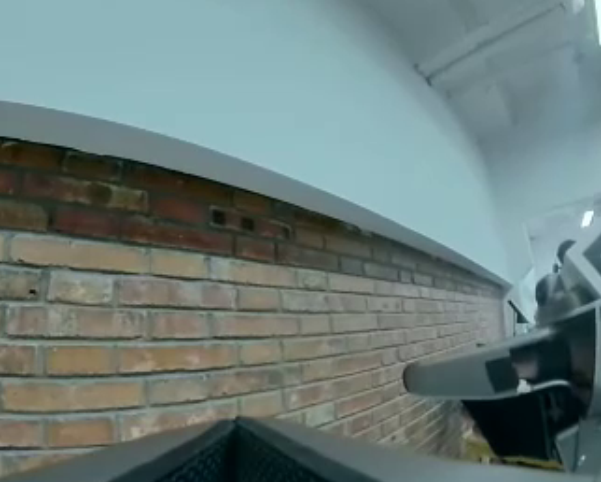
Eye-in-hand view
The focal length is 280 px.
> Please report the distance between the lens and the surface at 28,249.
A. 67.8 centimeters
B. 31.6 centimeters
B
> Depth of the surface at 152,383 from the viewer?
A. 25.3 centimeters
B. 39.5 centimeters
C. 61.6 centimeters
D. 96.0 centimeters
B
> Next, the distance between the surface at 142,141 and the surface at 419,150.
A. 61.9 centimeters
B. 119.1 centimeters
B
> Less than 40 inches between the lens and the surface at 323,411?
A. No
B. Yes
B
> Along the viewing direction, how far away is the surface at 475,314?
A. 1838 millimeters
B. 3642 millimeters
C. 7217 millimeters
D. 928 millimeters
A
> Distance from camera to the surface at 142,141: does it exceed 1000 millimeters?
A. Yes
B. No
B
